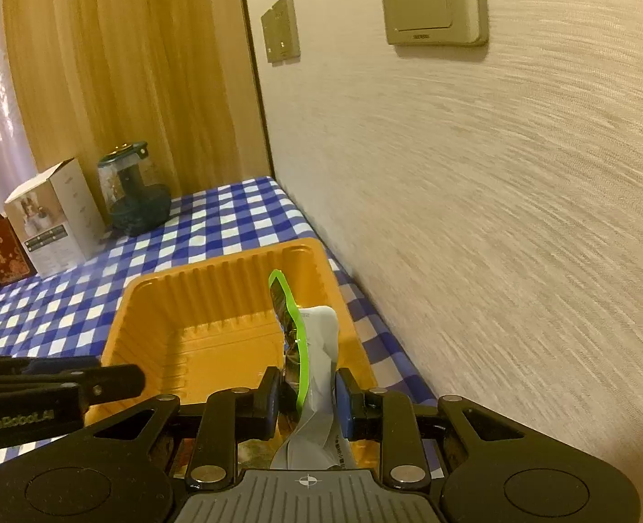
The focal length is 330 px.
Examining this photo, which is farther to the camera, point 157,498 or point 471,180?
point 471,180

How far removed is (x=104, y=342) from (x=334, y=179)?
0.335 meters

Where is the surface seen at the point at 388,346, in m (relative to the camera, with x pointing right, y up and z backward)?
(0.062, -0.077, -0.302)

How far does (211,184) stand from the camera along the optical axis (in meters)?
0.692

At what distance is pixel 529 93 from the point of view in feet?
0.348

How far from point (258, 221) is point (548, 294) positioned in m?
0.470

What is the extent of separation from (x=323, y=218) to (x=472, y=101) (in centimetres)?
32.0

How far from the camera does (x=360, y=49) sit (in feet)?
0.728

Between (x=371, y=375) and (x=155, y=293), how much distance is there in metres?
0.253

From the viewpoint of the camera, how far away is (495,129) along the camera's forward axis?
0.133 metres

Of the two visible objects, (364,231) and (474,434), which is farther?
(364,231)

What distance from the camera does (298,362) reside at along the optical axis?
0.129 metres

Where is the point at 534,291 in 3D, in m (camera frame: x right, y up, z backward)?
(0.099, -0.012, -0.135)

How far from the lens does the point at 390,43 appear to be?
0.176 meters

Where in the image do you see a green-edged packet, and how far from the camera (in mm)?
(293, 337), 133 mm

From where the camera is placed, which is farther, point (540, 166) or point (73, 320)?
point (73, 320)

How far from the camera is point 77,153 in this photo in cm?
54.0

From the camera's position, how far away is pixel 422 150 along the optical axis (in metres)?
0.197
